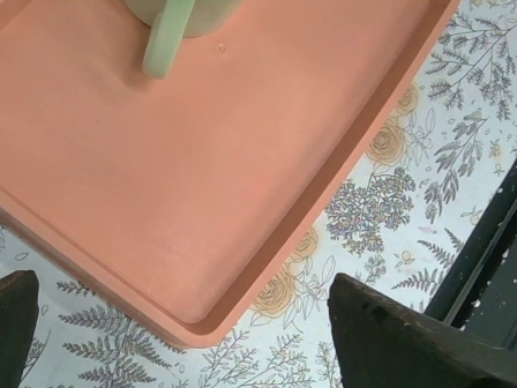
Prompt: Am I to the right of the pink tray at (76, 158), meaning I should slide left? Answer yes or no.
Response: yes

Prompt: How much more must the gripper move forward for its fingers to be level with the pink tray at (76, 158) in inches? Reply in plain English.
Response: About 5.4 inches along the axis.

